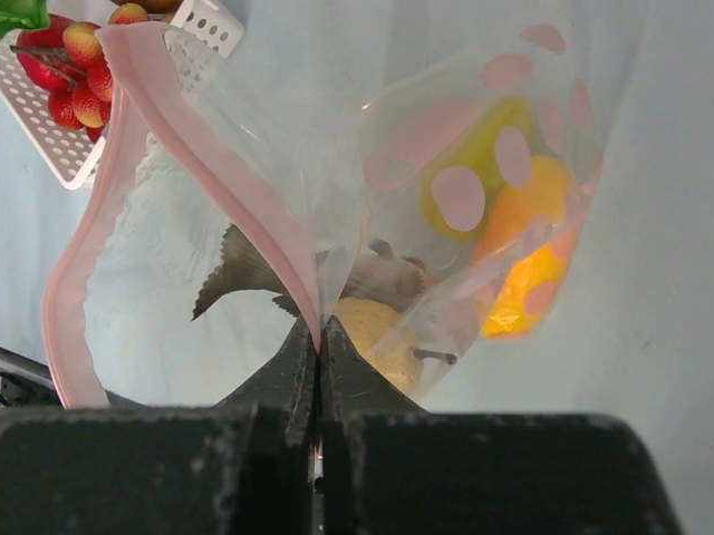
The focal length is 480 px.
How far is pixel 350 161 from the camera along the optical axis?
388 millimetres

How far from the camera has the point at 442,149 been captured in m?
0.35

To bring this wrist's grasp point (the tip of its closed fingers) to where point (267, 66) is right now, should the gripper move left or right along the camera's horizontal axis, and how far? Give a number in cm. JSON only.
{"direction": "left", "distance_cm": 6.8}

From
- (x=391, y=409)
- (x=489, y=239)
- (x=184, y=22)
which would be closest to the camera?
(x=391, y=409)

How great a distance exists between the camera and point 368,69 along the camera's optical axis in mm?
384

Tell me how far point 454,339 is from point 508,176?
11.5 centimetres

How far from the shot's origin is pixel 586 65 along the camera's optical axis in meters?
0.33

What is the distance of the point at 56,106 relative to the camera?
0.43 metres

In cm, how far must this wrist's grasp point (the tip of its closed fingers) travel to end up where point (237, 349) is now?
32.1

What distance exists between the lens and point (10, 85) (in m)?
0.45

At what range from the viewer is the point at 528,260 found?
31.2cm

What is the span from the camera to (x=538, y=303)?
32.5 centimetres

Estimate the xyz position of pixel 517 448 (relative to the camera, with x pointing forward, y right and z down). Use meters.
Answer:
(0.034, 0.011, 0.013)

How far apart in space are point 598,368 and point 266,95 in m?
0.34

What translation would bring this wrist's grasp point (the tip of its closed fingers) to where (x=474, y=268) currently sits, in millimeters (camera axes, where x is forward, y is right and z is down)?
(168, 88, -17)

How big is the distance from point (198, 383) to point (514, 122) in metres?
0.37

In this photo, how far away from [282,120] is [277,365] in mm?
349

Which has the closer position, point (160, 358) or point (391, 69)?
point (391, 69)

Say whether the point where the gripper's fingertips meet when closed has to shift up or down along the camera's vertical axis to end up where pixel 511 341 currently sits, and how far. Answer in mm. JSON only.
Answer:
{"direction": "down", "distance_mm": 36}

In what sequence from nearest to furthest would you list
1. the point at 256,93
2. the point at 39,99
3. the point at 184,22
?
the point at 184,22, the point at 256,93, the point at 39,99

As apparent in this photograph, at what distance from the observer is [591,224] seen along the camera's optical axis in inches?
13.04

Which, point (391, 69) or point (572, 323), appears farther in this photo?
point (391, 69)

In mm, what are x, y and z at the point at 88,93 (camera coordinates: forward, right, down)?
(407, -238, -155)

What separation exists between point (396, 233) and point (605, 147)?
0.15 meters

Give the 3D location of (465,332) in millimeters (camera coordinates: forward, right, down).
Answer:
(335, 74, 45)

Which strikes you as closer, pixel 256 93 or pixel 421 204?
pixel 421 204

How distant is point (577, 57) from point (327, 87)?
0.18 meters
